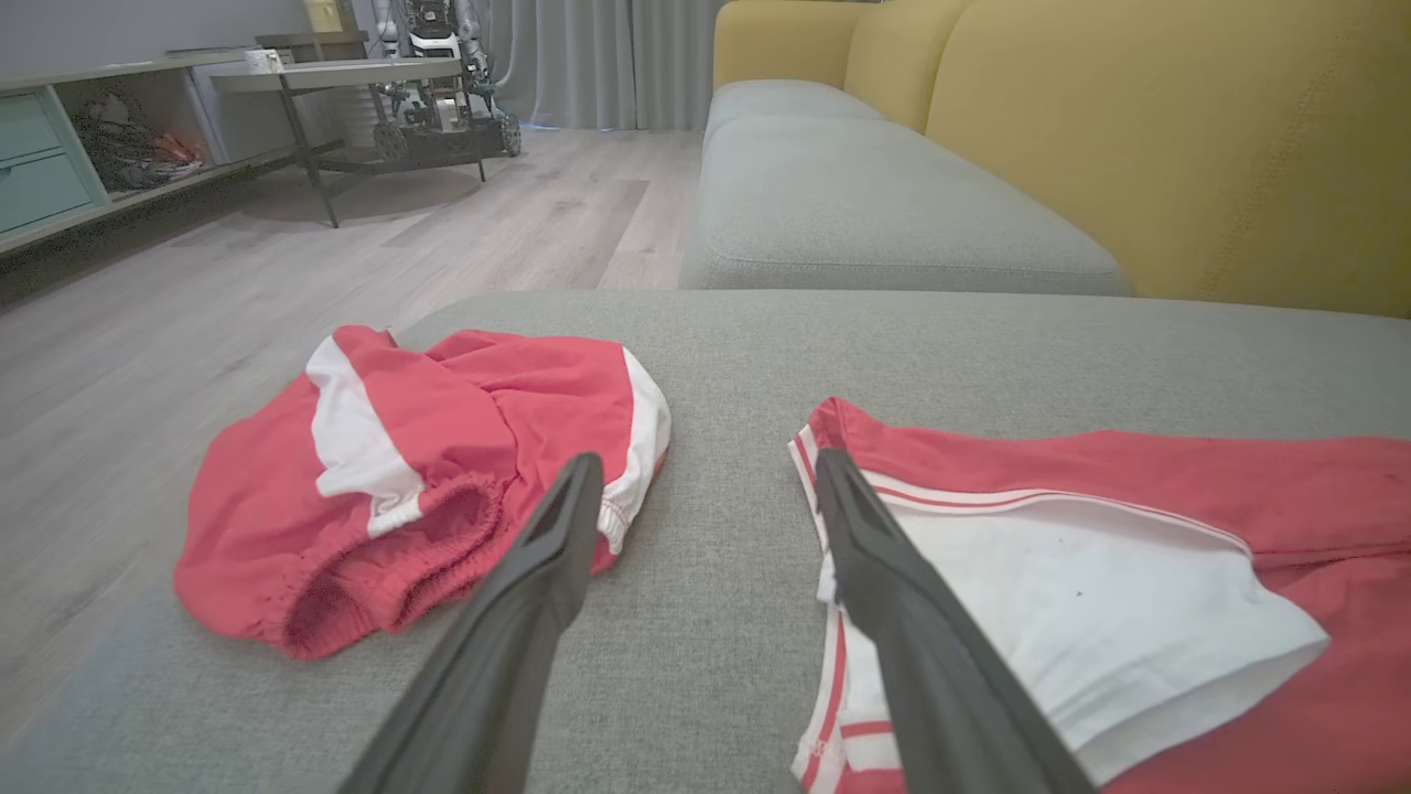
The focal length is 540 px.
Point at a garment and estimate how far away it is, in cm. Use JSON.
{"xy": [369, 489], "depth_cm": 22.9}
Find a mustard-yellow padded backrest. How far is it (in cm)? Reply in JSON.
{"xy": [1193, 119], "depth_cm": 57.8}
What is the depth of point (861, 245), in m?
0.649
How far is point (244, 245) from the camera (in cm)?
161.6
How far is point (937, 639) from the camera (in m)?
0.065
